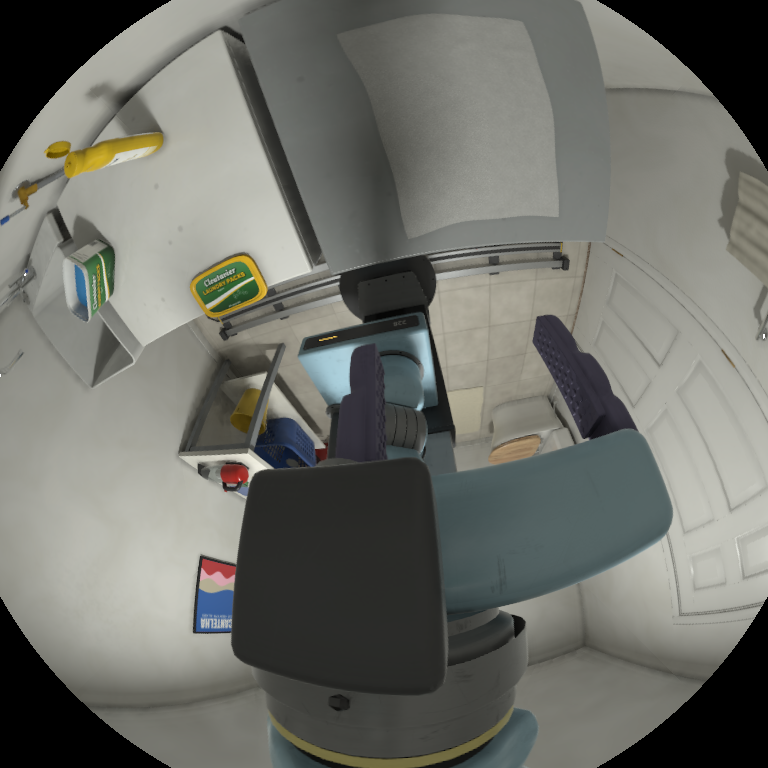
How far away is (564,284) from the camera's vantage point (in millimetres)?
1309

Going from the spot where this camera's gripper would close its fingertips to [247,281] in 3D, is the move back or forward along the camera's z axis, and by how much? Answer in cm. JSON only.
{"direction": "forward", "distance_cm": 33.1}

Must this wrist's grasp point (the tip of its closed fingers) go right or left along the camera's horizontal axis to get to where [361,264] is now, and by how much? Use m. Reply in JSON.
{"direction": "left", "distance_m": 0.040}

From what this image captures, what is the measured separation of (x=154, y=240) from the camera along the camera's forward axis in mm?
346

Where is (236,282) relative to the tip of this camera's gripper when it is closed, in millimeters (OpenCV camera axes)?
(-295, -191, 330)

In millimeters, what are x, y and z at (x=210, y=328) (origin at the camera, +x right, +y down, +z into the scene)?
(-1180, -377, 1505)

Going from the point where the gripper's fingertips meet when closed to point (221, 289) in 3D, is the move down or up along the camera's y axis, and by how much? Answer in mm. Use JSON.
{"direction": "up", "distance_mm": 184}

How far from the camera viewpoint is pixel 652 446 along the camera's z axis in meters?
0.838

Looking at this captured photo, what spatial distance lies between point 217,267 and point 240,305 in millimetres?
100

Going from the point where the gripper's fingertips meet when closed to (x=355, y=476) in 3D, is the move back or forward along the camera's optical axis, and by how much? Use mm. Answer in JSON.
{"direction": "back", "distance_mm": 82}

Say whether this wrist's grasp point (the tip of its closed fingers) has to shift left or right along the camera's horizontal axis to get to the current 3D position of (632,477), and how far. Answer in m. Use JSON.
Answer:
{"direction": "right", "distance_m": 0.059}

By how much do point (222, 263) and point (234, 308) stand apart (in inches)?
4.25

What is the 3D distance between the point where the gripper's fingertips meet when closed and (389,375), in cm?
45.9

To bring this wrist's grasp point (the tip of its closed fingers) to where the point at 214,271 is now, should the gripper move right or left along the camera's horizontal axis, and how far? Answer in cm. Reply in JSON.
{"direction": "left", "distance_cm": 34.0}

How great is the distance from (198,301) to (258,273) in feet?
0.572

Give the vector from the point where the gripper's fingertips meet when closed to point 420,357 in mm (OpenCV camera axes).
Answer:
(90, -52, 518)

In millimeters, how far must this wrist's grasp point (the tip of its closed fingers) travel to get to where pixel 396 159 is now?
386

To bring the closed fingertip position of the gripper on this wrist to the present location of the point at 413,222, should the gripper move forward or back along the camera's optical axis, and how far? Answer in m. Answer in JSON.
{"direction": "forward", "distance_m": 0.273}

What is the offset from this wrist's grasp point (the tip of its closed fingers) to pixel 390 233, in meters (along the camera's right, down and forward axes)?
(0.012, -0.248, 0.289)

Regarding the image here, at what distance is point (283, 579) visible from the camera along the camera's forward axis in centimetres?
2.8
